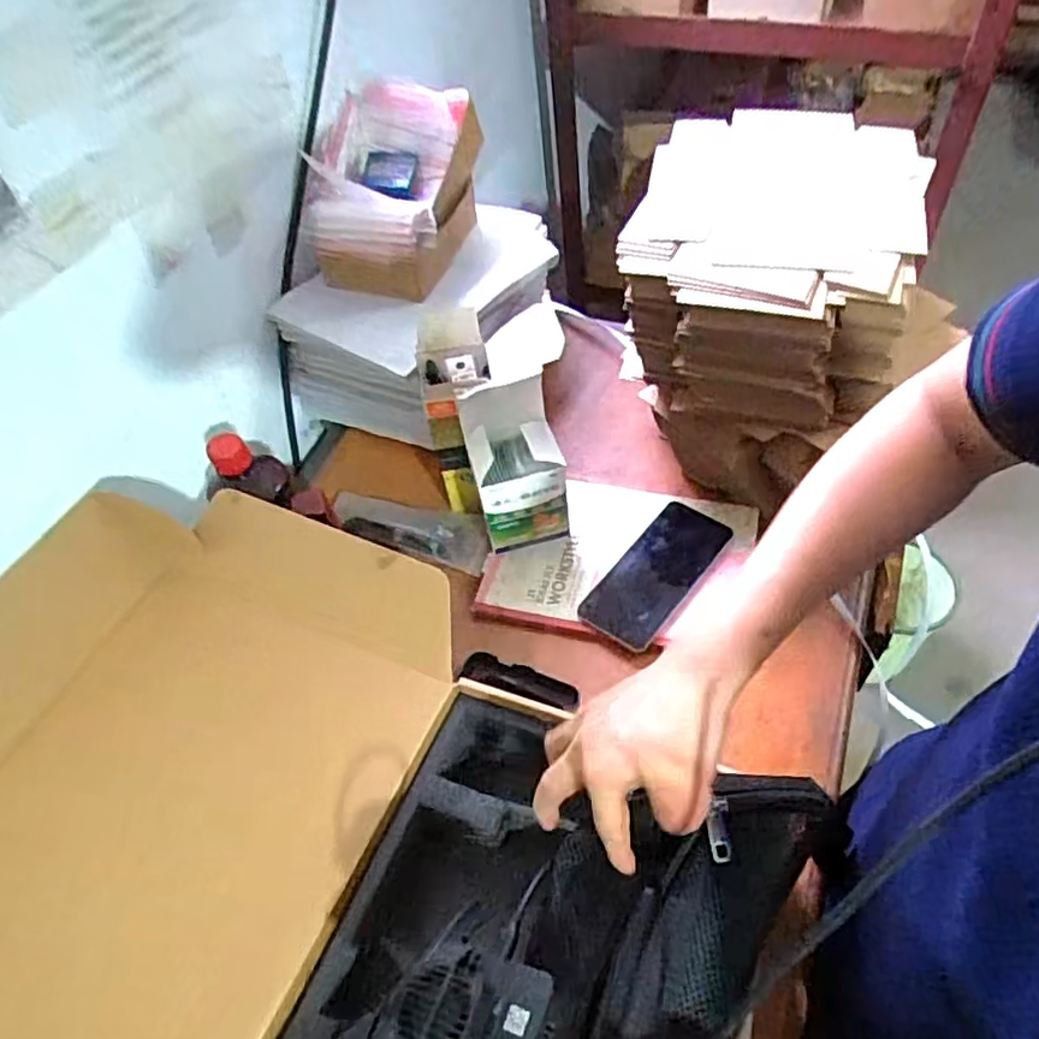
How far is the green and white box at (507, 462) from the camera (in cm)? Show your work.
Edges: (489, 381), (529, 545)
True size across the view ≈ 15.9 cm
Apparent size = √((529 − 489)² + (545 − 381)²) = 169 px
Focal length ≈ 720 px
Distance = focal length × true size / apparent size = 720 × 15.9 / 169 = 67.7 cm
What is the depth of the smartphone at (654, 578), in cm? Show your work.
Edges: (704, 513), (605, 638)
True size across the view ≈ 15.3 cm
Apparent size = √((704 − 605)² + (638 − 513)²) = 159 px
Distance = focal length × true size / apparent size = 720 × 15.3 / 159 = 69.3 cm
